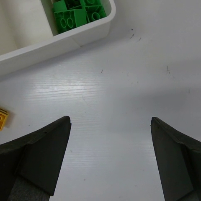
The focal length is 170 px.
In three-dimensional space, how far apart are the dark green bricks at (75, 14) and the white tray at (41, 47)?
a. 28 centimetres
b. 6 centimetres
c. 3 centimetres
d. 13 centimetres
b
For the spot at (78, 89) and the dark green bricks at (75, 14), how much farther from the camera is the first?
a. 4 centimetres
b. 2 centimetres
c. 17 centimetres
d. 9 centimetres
d
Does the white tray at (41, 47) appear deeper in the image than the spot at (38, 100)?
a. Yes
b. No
b
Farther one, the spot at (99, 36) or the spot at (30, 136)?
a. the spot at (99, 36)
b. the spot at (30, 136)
a
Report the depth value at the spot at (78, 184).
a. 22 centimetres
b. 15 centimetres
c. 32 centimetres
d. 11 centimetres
c
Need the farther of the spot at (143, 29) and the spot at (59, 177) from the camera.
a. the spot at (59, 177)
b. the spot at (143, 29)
a
